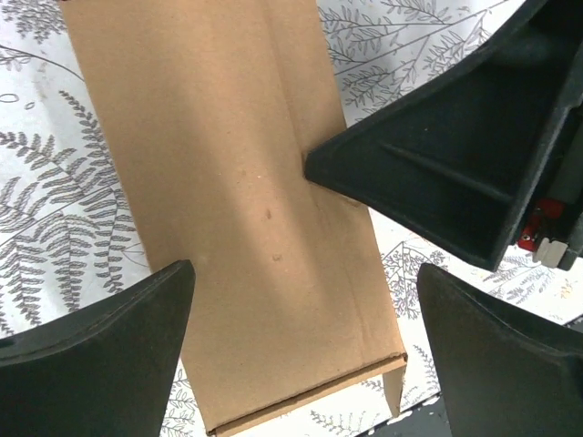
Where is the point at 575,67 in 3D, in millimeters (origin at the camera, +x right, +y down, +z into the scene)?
(66, -35, 87)

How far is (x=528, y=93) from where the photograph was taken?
0.343 feet

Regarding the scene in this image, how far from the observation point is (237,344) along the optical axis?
0.157 m

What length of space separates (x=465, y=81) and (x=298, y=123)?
67 mm

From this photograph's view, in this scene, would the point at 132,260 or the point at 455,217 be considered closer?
the point at 455,217

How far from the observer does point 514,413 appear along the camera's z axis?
7.8 cm

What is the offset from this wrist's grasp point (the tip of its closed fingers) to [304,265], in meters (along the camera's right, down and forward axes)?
(-0.001, -0.001, 0.011)

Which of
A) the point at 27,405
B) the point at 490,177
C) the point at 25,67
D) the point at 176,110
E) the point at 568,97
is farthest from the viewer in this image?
the point at 25,67

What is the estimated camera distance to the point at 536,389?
0.069 meters

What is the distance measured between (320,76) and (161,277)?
0.098 m

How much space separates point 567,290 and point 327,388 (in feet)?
0.619

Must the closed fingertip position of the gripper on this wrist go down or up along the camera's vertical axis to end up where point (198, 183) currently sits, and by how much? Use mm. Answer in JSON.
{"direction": "up", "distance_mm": 34}

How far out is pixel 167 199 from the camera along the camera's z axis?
15.2 cm

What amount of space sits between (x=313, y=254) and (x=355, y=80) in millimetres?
106

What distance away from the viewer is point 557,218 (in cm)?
11.1

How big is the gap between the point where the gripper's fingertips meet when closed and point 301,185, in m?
0.035

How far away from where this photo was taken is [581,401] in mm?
58

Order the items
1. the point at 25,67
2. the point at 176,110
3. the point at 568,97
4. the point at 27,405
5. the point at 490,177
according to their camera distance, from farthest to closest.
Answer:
1. the point at 25,67
2. the point at 176,110
3. the point at 490,177
4. the point at 568,97
5. the point at 27,405

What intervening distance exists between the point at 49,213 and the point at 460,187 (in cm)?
18.3

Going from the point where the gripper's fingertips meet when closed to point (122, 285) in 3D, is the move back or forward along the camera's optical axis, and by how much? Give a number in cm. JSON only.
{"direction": "forward", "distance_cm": 5.1}

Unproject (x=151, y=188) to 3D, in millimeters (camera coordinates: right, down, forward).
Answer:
(-52, -11, 150)

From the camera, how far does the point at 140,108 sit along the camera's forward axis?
148 millimetres

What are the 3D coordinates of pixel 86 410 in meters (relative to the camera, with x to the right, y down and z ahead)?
(-0.042, 0.039, 0.081)

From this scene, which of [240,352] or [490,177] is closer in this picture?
[490,177]

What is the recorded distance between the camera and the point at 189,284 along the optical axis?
147 mm

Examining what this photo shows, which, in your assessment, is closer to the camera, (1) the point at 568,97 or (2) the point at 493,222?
(1) the point at 568,97

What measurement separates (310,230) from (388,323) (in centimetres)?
5.3
